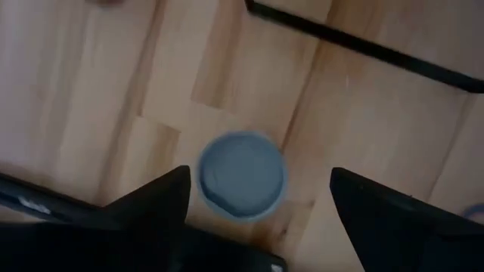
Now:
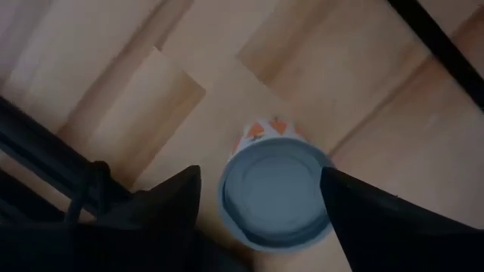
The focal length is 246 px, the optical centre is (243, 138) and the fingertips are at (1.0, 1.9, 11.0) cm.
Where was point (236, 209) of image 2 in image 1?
[217, 196]
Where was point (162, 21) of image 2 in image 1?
[136, 97]
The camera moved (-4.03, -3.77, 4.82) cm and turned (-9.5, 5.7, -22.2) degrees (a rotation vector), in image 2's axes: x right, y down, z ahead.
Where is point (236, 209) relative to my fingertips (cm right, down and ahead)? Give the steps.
Match in image 1: (217, 196)
Lens distortion: small
With the camera's turn undone = (217, 196) rotated by (9.5, -5.7, 22.2) degrees = (181, 137)
Shift in y = 137 - 209 = -72 px
Pixels from centre = 137 - 138 = -1 px
Depth = (focal length * move down - pixels from centre * move ahead) / shift = (246 * (-3.77) - (-1) * 4.82) / (-72) = (-927.42 - (-4.82)) / (-72) = -922.6 / (-72) = 12.8 cm
Right of the camera = (x - centre x) * depth / focal length = (236 - 243) * 12.8 / 246 = -0.4 cm
Down from the camera = (y - centre y) * depth / focal length = (209 - 138) * 12.8 / 246 = 3.7 cm
Offset = (right, down, depth) - fingertips = (-0.4, 3.7, 12.8) - (1.0, 1.9, 11.0) = (-1.4, 1.8, 1.8) cm
Would closing now pinch that exact spot? no
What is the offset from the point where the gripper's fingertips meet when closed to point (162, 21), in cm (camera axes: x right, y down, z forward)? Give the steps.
Match in image 1: (136, 97)
Lens distortion: small
With the camera's turn undone = (136, 97) rotated by (9.5, -5.7, 22.2) degrees = (134, 4)
Shift in x = 134 - 162 = -28 px
Pixels from centre = 134 - 243 = -109 px
Depth = (focal length * move right - pixels from centre * move ahead) / shift = (246 * (-4.03) - (-109) * 4.82) / (-28) = (-991.38 - (-525.38)) / (-28) = -466 / (-28) = 16.6 cm
Right of the camera = (x - centre x) * depth / focal length = (162 - 243) * 16.6 / 246 = -5.5 cm
Down from the camera = (y - centre y) * depth / focal length = (21 - 138) * 16.6 / 246 = -7.9 cm
Offset = (right, down, depth) - fingertips = (-5.5, -7.9, 16.6) - (1.0, 1.9, 11.0) = (-6.5, -9.8, 5.6) cm
Would closing now pinch that exact spot? no
